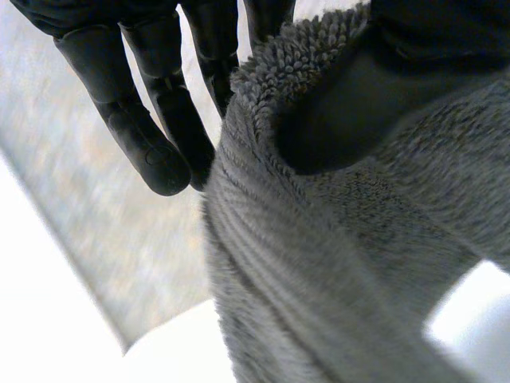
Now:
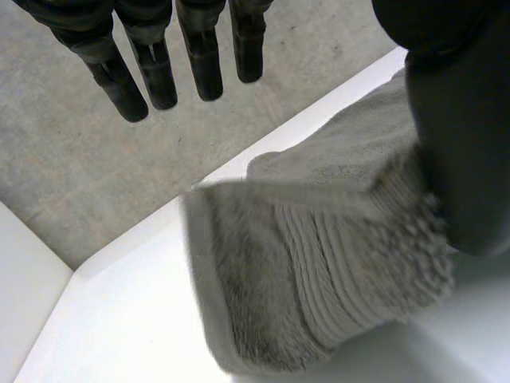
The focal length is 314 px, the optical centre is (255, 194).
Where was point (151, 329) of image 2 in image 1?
out of view
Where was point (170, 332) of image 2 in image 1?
out of view
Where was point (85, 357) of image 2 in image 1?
out of view
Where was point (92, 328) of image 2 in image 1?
out of view
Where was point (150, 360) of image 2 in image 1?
out of view
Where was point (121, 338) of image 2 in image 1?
out of view
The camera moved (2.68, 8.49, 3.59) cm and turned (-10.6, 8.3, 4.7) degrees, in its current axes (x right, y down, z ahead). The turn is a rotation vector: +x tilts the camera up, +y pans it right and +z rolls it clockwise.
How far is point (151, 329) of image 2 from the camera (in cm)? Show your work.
Same point in image 1: out of view, so can't triangulate
Estimated depth: about 30.3 cm
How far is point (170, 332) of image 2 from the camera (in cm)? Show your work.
Same point in image 1: out of view, so can't triangulate
Estimated depth: about 28.3 cm
